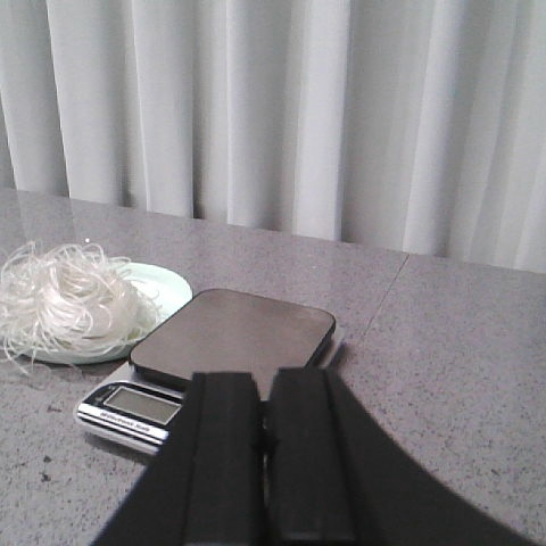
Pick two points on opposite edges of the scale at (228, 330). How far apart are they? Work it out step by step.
Actual size ≈ 21.8 cm
Edges: (78, 423), (307, 307)
Apparent size = √((307 - 78)² + (423 - 307)²) = 257 px
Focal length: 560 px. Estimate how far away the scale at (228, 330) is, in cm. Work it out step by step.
Depth = focal length · actual size / apparent size = 560 · 21.8 / 257 = 47.5 cm
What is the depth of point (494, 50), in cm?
64.7
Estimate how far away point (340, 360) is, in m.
0.503
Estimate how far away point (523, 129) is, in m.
0.657
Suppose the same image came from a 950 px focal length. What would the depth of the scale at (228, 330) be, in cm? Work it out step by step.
Depth = focal length · actual size / apparent size = 950 · 21.8 / 257 = 80.6 cm
